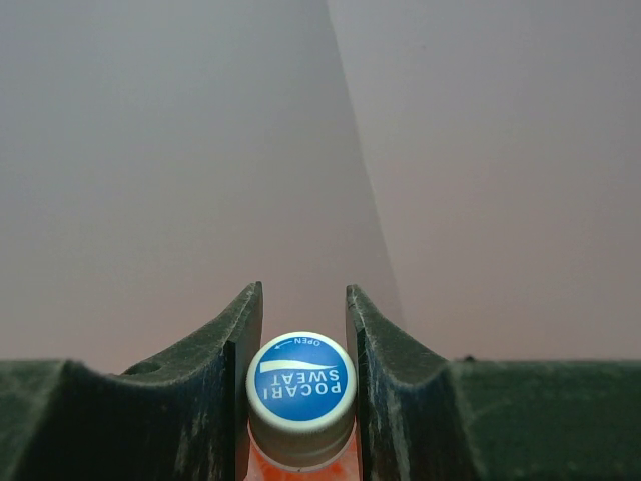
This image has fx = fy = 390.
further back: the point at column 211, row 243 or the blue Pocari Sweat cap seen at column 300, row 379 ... point at column 211, row 243
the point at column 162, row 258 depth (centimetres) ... 39.4
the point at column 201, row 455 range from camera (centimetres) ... 7.2
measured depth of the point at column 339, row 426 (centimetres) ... 10.8
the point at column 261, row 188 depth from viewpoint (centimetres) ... 42.5
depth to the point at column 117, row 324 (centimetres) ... 37.7
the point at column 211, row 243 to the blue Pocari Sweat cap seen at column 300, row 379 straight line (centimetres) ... 33.0
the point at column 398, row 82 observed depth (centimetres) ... 40.9
